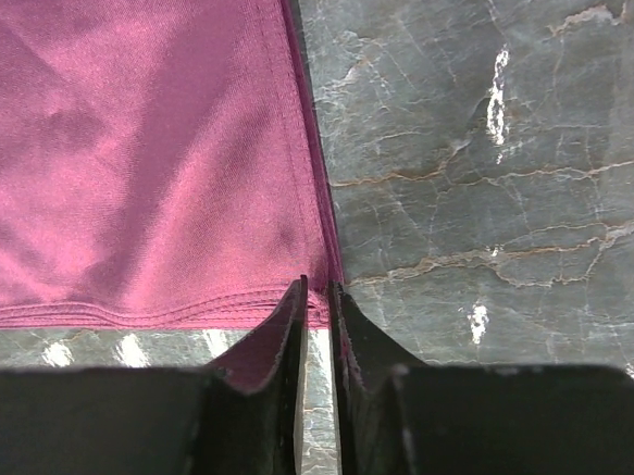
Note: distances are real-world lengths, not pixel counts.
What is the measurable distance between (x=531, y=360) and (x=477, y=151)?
0.09 m

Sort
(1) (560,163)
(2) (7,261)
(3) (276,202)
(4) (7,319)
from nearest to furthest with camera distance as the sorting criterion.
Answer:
(1) (560,163) < (3) (276,202) < (2) (7,261) < (4) (7,319)

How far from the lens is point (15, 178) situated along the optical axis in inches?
6.76

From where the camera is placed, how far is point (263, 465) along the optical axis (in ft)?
0.21

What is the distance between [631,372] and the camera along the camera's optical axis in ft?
0.49

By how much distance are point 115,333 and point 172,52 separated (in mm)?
144

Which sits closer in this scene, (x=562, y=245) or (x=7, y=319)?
(x=562, y=245)

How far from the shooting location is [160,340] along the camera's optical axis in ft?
0.68

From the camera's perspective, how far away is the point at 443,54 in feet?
0.37

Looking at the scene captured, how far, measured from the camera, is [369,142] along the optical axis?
130 millimetres

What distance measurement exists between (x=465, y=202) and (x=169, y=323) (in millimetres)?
137

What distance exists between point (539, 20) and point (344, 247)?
89mm

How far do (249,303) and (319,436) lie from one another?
8.9cm

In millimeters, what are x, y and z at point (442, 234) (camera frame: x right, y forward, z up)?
(41, 140, 1)

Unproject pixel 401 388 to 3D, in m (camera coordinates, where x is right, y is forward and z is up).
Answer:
(0.008, 0.039, -0.014)

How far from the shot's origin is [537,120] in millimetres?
115

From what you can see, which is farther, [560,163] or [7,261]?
[7,261]

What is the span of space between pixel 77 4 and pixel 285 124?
0.238 feet

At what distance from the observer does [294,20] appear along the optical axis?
0.12 m

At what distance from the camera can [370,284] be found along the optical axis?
0.16 m

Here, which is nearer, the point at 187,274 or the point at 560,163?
the point at 560,163

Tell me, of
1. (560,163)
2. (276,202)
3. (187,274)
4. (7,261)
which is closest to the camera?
(560,163)

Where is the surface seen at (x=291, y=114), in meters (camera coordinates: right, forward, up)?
(-0.008, 0.129, 0.038)
